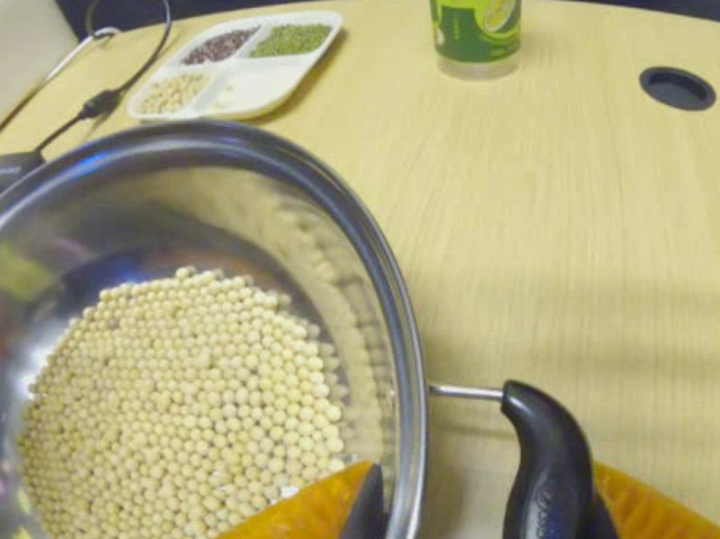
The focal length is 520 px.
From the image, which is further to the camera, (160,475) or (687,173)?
(687,173)

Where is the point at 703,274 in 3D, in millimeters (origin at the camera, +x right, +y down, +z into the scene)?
(163, 2, 200)

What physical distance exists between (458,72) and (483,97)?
3.5 cm

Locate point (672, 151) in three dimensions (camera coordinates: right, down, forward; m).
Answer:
(0.183, -0.084, 0.251)

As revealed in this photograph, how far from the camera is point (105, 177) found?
222 mm

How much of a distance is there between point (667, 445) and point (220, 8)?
0.69 m

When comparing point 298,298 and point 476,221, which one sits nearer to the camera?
point 298,298

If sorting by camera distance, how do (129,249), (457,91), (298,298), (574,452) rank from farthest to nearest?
1. (457,91)
2. (129,249)
3. (298,298)
4. (574,452)

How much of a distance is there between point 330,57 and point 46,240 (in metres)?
0.27

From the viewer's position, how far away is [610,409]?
0.18 metres

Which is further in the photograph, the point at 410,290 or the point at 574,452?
the point at 410,290

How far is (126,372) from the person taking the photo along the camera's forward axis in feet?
0.74

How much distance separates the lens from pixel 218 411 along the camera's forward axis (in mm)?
204

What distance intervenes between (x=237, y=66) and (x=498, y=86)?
0.21 m

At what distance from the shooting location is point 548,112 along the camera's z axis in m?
0.29

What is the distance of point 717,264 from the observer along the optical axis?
0.20 metres

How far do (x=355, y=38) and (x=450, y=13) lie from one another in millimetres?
130

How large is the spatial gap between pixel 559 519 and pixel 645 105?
0.30m

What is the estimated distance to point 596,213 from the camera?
23.6 centimetres

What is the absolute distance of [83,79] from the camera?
0.47 m

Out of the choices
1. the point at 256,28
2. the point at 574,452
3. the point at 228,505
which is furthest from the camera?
the point at 256,28

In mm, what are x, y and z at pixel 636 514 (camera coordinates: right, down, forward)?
(62, 67, 92)

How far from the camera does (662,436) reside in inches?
6.42
